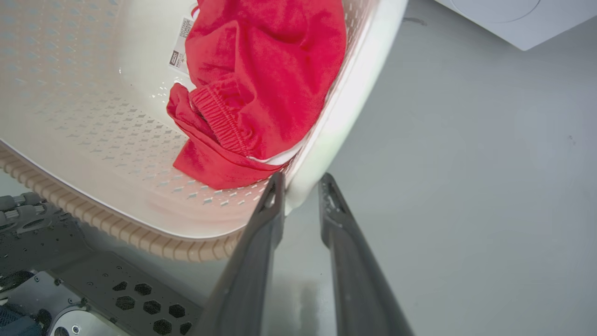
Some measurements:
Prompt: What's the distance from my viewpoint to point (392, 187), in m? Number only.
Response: 0.293

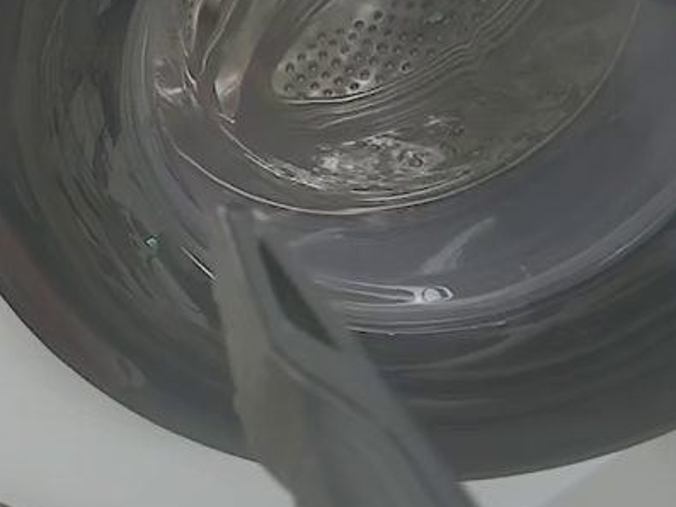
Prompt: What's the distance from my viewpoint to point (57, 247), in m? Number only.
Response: 0.458

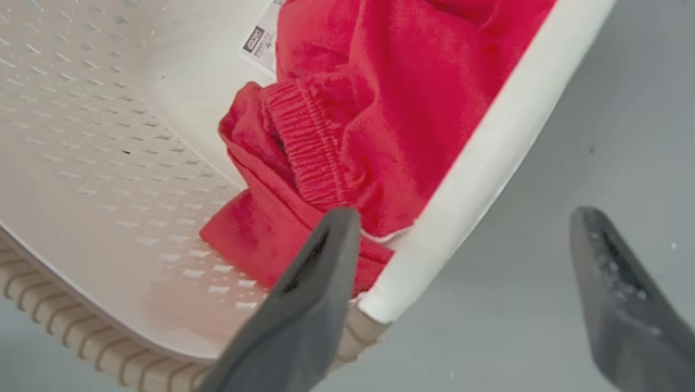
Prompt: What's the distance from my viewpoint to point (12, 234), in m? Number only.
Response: 0.202

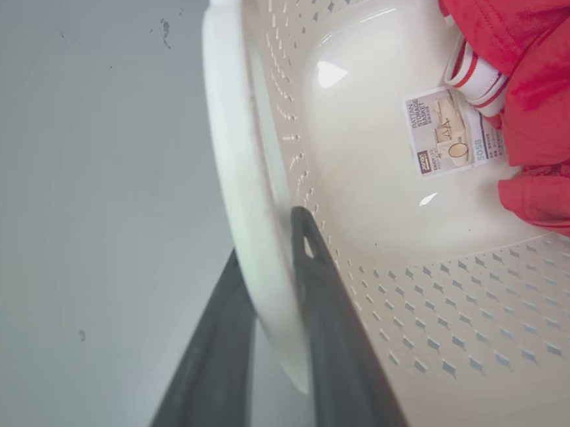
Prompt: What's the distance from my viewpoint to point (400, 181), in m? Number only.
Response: 0.294

